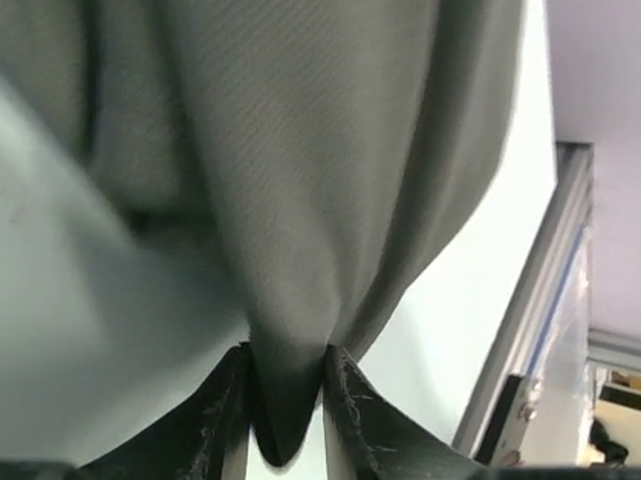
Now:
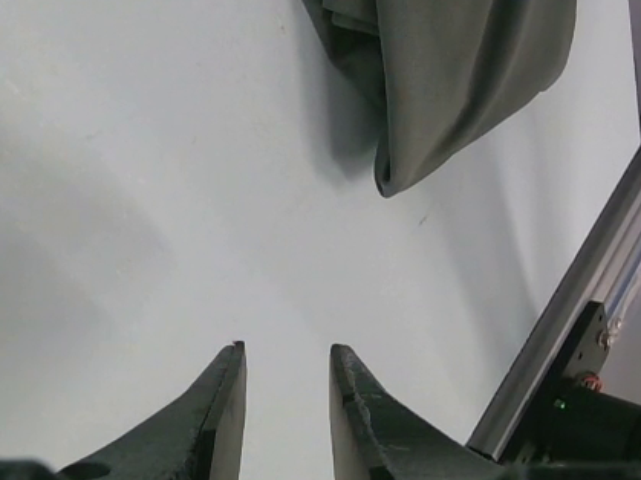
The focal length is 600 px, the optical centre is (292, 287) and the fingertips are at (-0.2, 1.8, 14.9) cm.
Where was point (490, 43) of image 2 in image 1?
[409, 185]
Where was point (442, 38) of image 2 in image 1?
[332, 199]
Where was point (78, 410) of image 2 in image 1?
out of view
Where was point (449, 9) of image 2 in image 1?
[344, 152]
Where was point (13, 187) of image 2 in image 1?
out of view
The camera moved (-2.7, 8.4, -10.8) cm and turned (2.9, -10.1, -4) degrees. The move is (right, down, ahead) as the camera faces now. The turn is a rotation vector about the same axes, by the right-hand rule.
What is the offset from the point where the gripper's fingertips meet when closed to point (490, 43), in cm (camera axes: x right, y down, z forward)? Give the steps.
Match in image 1: (409, 185)
Lens distortion: small
Corrected for the turn = (409, 185) rotated by (-2.9, 10.1, 4) degrees = (529, 224)
Parallax in y = 224 - 43 = 181 px
Pixels from centre = 224 - 287 = -63 px
Depth = (focal length · move down - pixels from centre · move ahead) / parallax = (600 · 8.4 - (-63) · (-10.8)) / 181 = (5040 - 680.4) / 181 = 4359.6 / 181 = 24.1 cm
Right of the camera = (x - centre x) · depth / focal length = (490 - 292) · 24.1 / 600 = 8.0 cm
Down from the camera = (y - centre y) · depth / focal length = (43 - 287) · 24.1 / 600 = -9.8 cm
Offset = (right, down, depth) - fingertips = (8.0, -9.8, 24.1) - (-0.2, 1.8, 14.9) = (8.2, -11.6, 9.2) cm
Would the fingertips close on that exact spot? no
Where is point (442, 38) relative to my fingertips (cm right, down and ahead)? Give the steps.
Match in image 1: (332, 199)
Lens distortion: small
Corrected for the turn = (332, 199) rotated by (-2.9, 10.1, 4) degrees = (445, 235)
Parallax in y = 235 - 38 = 197 px
Pixels from centre = 235 - 287 = -52 px
Depth = (focal length · move down - pixels from centre · move ahead) / parallax = (600 · 8.4 - (-52) · (-10.8)) / 197 = (5040 - 561.6) / 197 = 4478.4 / 197 = 22.7 cm
Right of the camera = (x - centre x) · depth / focal length = (442 - 292) · 22.7 / 600 = 5.7 cm
Down from the camera = (y - centre y) · depth / focal length = (38 - 287) · 22.7 / 600 = -9.4 cm
Offset = (right, down, depth) - fingertips = (5.7, -9.4, 22.7) - (-0.2, 1.8, 14.9) = (5.9, -11.2, 7.8) cm
Would the fingertips close on that exact spot? no
